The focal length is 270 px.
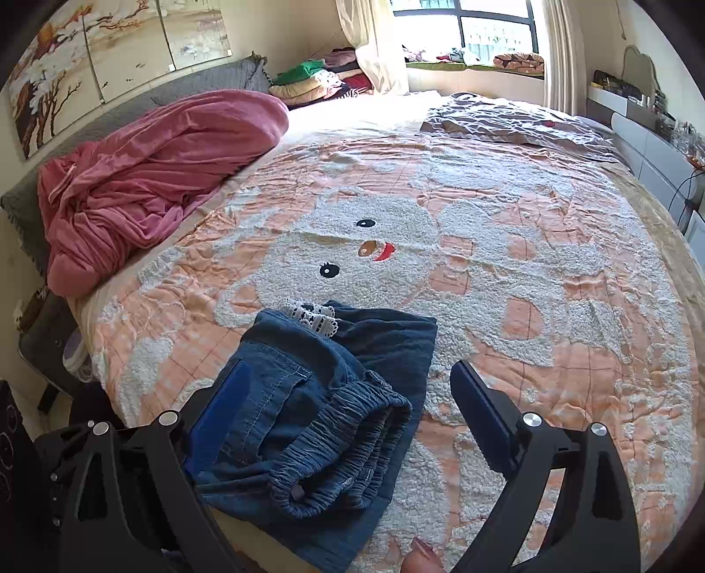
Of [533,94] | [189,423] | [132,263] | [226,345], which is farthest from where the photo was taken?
[533,94]

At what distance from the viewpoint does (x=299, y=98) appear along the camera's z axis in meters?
1.737

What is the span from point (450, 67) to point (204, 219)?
269.8 cm

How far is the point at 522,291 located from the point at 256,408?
0.296 metres

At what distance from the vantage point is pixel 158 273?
46.0cm

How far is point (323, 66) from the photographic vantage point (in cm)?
170.4

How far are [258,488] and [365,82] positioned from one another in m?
2.676

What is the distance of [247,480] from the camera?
14.3 centimetres

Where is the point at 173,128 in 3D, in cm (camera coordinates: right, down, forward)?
(-54.1, -49.7, 58.6)

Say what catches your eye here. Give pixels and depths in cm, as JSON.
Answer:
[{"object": "quilt", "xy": [550, 273], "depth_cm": 27.3}, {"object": "elastic waistband", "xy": [344, 445], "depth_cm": 15.0}, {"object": "pants", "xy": [326, 423], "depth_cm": 16.1}]

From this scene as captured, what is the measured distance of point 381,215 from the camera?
1.398 ft

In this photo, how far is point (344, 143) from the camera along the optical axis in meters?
0.745

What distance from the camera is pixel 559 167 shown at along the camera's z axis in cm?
45.3

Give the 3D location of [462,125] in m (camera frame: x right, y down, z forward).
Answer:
(0.342, -0.499, 0.660)

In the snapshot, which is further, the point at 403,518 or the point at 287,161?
the point at 287,161

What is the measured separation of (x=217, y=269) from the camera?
415mm

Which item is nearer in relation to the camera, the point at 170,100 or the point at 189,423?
the point at 189,423

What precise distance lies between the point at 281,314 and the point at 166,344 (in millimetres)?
210
